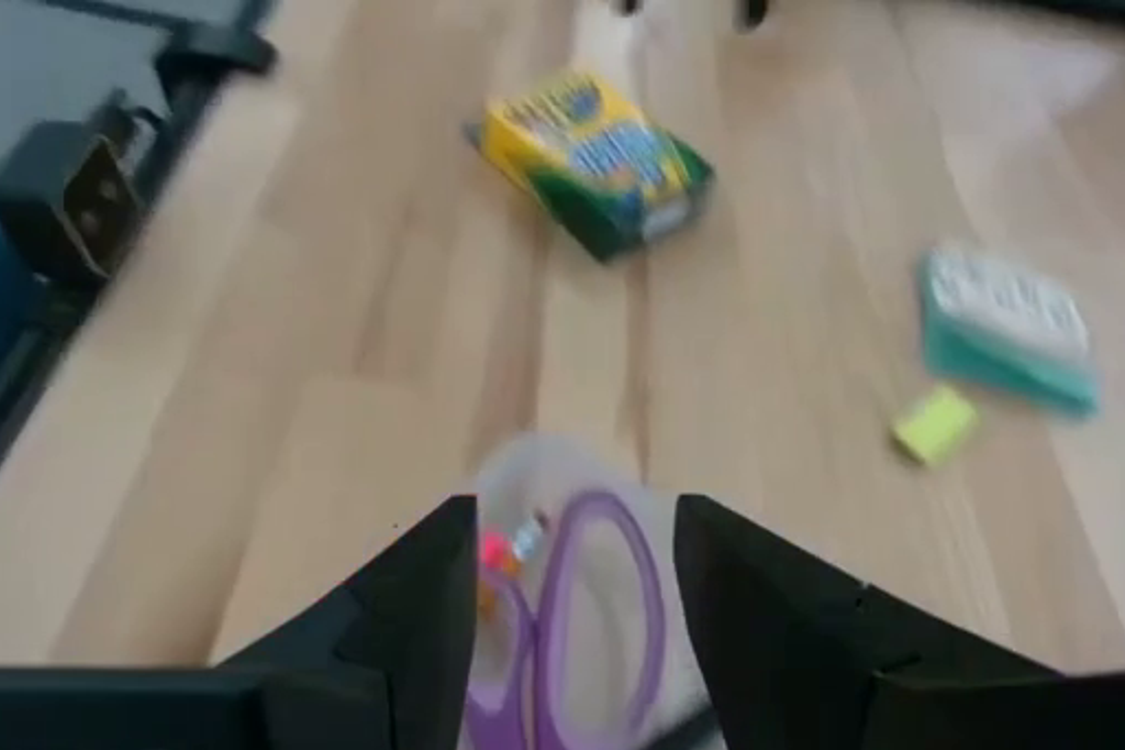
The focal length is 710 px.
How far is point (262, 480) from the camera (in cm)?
25.5
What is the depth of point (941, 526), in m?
0.28
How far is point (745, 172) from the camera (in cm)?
39.4
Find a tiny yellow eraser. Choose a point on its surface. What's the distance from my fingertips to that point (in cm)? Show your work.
Where the fingertips would meet: at (574, 520), depth ≈ 10.9 cm
Tiny yellow eraser: at (930, 432), depth ≈ 30.2 cm
Ahead = object depth - fingertip depth = 30.2 - 10.9 = 19.3 cm
Right of the fingertips ≈ 17.2 cm
Down from the fingertips ≈ -0.4 cm
Straight-line distance = √(ahead² + right² + down²) = √(19.3² + 17.2² + (-0.4)²) = 25.9 cm
